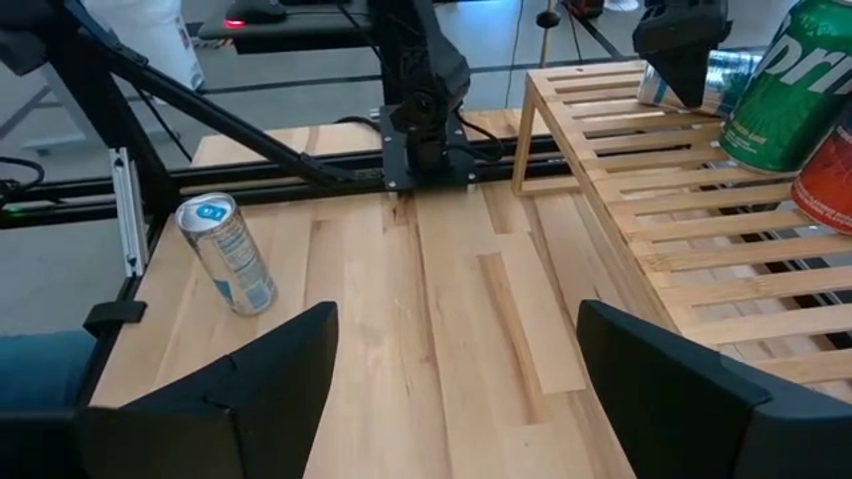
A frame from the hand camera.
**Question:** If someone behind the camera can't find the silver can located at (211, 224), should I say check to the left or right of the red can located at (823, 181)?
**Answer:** left

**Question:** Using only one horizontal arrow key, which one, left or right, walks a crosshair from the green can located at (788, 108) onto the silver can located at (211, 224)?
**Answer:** left

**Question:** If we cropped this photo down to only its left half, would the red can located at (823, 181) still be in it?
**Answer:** no

